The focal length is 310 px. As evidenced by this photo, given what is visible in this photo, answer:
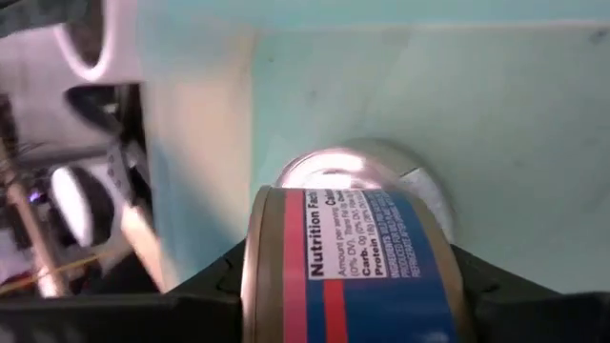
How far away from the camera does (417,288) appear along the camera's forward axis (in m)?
0.061

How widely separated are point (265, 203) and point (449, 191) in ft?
0.319

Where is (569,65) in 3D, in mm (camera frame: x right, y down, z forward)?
(90, -37, 104)

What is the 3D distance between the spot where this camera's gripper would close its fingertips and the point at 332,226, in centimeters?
3.6

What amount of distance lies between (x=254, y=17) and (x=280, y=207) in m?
0.152

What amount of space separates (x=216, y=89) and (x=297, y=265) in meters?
0.193

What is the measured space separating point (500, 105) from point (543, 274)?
2.82 inches

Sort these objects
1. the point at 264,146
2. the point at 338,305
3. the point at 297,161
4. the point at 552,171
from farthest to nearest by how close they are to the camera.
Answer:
the point at 264,146, the point at 297,161, the point at 552,171, the point at 338,305

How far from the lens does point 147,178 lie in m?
0.311

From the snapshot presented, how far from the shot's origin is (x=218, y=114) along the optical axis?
23.4 centimetres

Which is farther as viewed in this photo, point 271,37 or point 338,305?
point 271,37

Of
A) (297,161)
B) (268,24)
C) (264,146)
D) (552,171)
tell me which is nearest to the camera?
(552,171)

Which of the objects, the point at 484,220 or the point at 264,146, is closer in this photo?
the point at 484,220

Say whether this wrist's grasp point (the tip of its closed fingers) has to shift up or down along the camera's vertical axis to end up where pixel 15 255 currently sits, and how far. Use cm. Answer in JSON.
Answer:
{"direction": "down", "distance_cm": 39.8}

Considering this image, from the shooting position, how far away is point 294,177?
0.148 m

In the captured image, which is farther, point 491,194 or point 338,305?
point 491,194

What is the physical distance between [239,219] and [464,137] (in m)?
0.180

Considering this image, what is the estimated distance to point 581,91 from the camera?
0.342 ft

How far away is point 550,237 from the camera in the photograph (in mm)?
120

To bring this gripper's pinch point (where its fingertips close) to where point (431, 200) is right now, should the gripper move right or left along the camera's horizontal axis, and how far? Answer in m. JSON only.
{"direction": "right", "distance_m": 0.046}

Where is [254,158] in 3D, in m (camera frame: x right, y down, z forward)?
(-0.038, -0.011, 0.223)

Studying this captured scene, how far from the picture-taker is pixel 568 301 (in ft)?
0.134

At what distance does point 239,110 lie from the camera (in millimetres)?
219

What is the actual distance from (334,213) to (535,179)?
0.303ft

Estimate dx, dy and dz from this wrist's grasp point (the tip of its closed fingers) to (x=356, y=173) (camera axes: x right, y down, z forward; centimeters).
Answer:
(1.1, -1.9, 2.0)

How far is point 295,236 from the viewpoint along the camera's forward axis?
0.231ft

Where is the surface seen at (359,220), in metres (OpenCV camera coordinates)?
(0.013, 0.011, 0.076)
